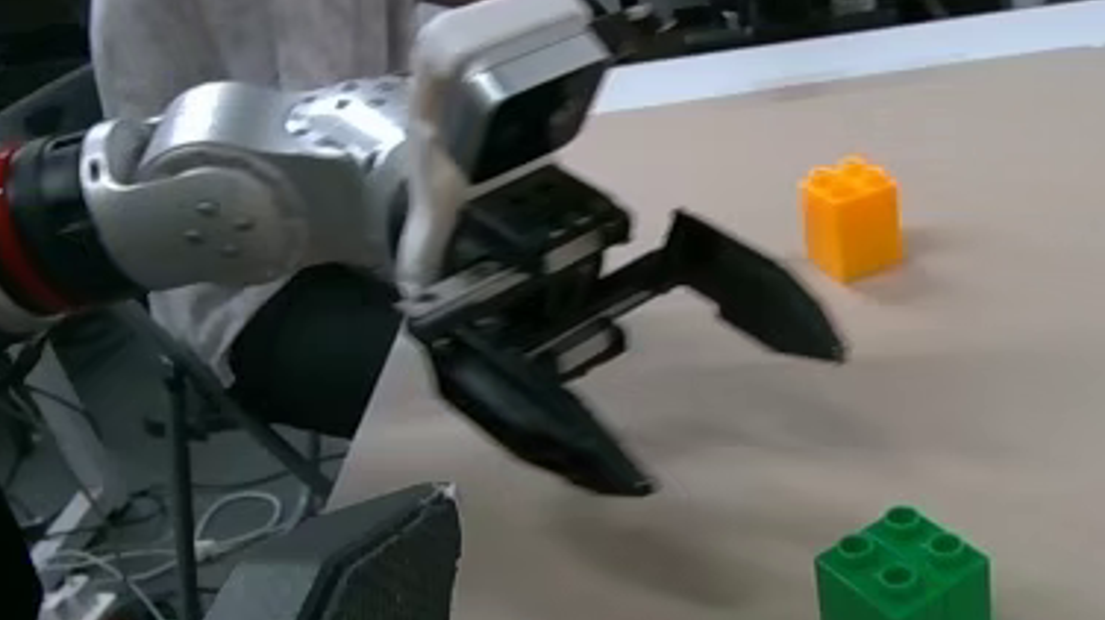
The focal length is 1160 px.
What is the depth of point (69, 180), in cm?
37.2
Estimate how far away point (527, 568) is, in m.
0.346
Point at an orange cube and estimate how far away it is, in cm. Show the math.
Location: (853, 221)
Opposite edges: (847, 160), (857, 280)
Apparent span = √((857 - 847)² + (280 - 160)²) = 120 px
Physical span ≈ 5.2 cm
Distance = focal length · physical span / apparent span = 1160 · 5.2 / 120 = 50.3 cm
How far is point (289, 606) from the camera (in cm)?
7.2
